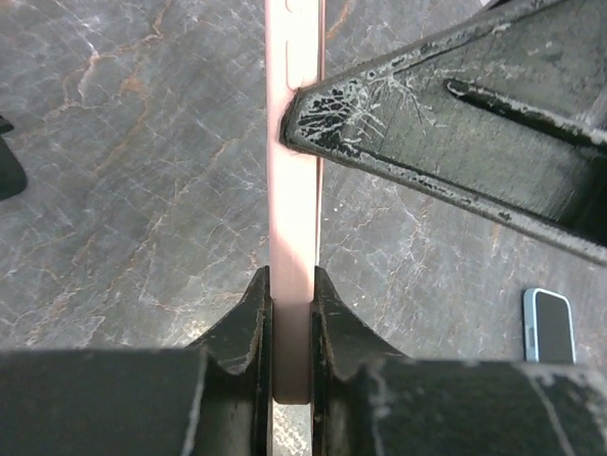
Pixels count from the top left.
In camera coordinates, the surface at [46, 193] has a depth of 23 centimetres.
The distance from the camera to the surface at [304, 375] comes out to 11 centimetres.
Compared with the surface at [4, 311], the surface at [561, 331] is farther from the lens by 24 centimetres.
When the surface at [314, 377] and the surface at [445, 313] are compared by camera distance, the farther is the surface at [445, 313].
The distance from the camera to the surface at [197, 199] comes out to 27 centimetres.
